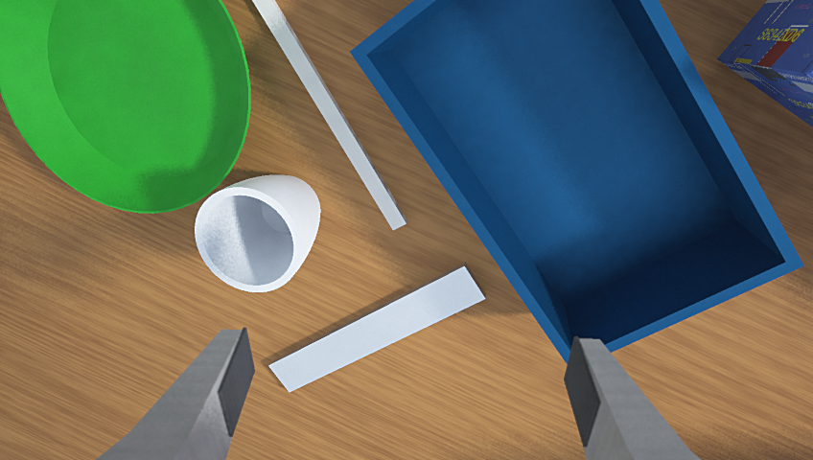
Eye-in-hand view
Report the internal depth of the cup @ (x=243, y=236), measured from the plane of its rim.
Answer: 4.8 centimeters
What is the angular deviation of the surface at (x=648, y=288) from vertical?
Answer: 0°
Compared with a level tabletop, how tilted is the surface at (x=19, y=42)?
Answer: 54°
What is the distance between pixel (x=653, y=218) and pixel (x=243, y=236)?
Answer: 20.1 centimeters
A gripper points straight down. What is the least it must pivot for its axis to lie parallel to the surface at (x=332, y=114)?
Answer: 89°
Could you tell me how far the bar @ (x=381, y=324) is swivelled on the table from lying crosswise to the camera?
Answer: 33°
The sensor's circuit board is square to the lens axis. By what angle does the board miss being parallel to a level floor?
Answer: 23°
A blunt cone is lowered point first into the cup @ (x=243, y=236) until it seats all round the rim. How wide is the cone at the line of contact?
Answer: 4.4 centimeters
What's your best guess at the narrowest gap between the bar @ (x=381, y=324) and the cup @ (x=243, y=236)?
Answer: 5.2 centimeters
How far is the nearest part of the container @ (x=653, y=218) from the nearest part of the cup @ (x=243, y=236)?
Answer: 6.4 centimeters
